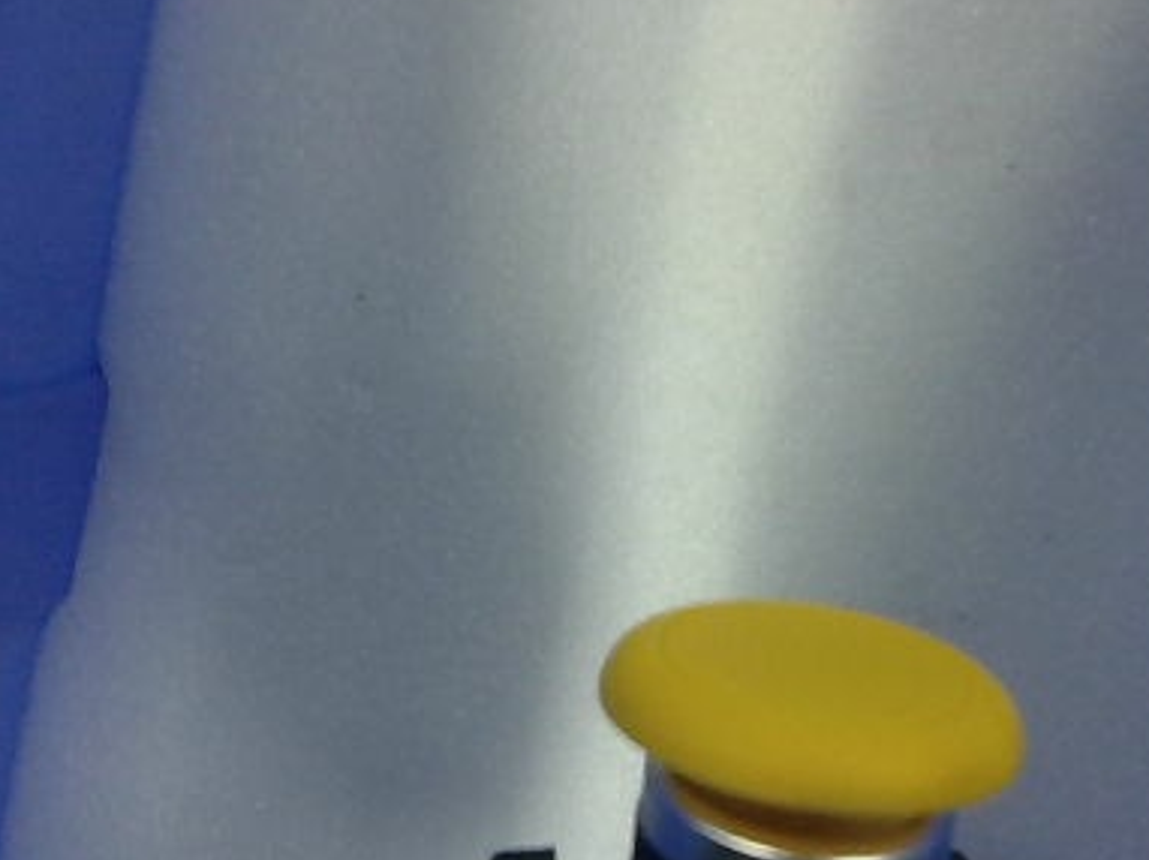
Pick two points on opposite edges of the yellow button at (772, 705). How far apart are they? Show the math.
Actual size ≈ 4.5 cm
Edges: (601, 684), (1025, 738)
Size in the image = sqrt((1025 - 601)^2 + (738 - 684)^2) = 427 px
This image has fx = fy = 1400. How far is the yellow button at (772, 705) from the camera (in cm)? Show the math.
Depth = focal length * actual size / size in the image = 1400 * 4.5 / 427 = 14.8 cm
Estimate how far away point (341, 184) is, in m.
0.19
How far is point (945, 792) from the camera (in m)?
0.14
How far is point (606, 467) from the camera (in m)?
0.20
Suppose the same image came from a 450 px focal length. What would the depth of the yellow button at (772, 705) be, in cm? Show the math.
Depth = focal length * actual size / size in the image = 450 * 4.5 / 427 = 4.7 cm
